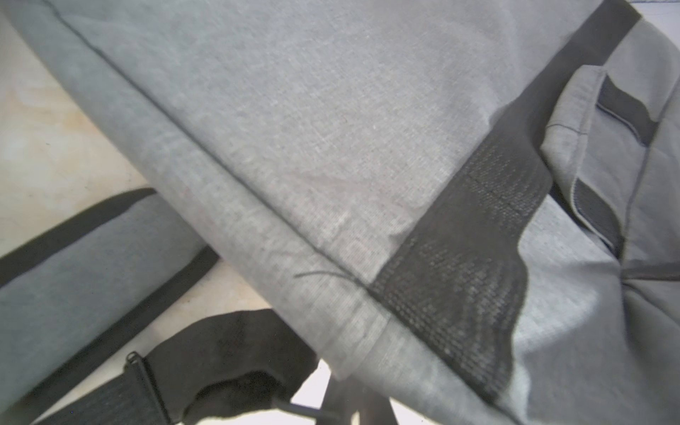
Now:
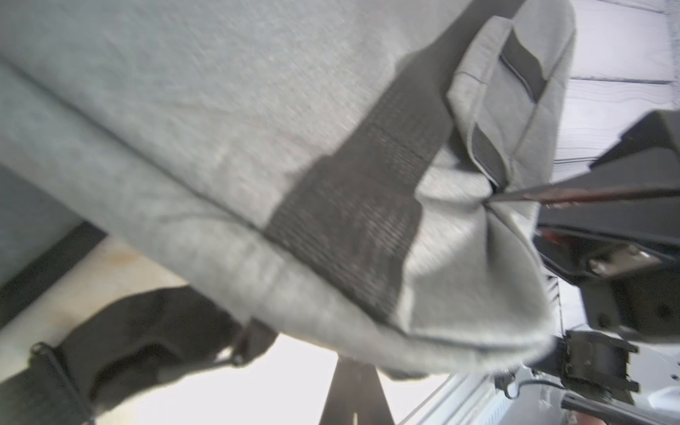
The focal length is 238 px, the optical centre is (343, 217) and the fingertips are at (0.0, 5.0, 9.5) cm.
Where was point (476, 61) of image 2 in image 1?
[571, 113]
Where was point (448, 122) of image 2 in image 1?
[547, 174]
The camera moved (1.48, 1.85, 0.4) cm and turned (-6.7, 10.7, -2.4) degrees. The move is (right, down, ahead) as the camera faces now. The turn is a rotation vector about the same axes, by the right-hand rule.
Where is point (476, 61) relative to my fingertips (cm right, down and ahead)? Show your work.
In image 1: (571, 113)
Lens distortion: small, but non-square pixels can throw off triangulation
Depth by eye ≈ 12.1 cm
Right of the camera ≈ 6.8 cm
Down from the camera ≈ -7.4 cm
Offset = (right, down, depth) − fingertips = (6.8, -7.4, 12.1) − (0.0, 5.0, 9.5) = (6.8, -12.4, 2.6) cm
Between the fingers? no
